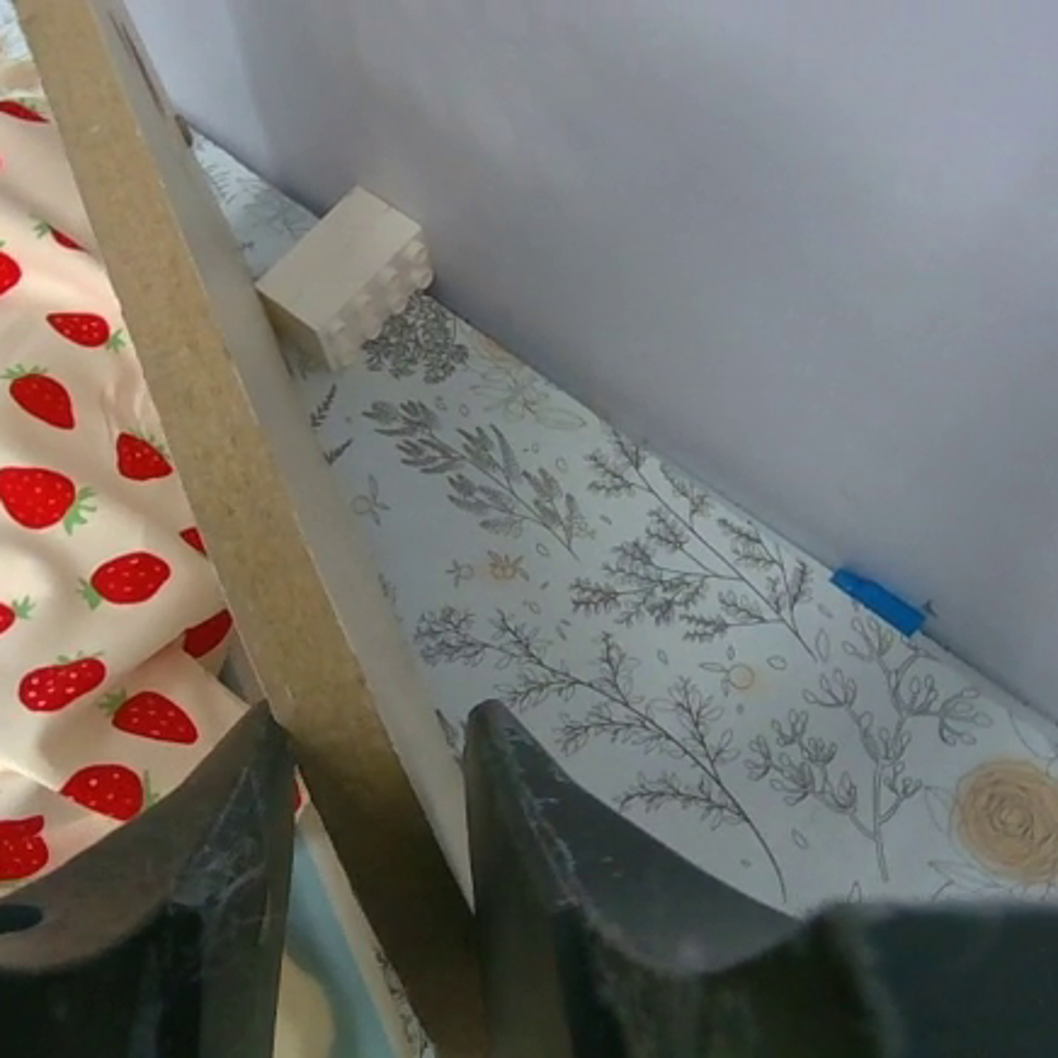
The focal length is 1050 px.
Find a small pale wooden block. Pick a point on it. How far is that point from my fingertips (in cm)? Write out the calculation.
Where the fingertips would meet: at (382, 723), depth ~ 14.9 cm
Small pale wooden block: at (345, 277), depth ~ 43.9 cm
Ahead = object depth - fingertip depth = 43.9 - 14.9 = 29.0 cm
Right of the fingertips ~ -1.7 cm
Down from the fingertips ~ -15.1 cm
Distance = sqrt(ahead**2 + right**2 + down**2) = sqrt(29.0**2 + (-1.7)**2 + (-15.1)**2) = 32.7 cm
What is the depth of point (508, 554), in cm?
40.5
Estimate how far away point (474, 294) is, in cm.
43.1
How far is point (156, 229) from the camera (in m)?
0.14
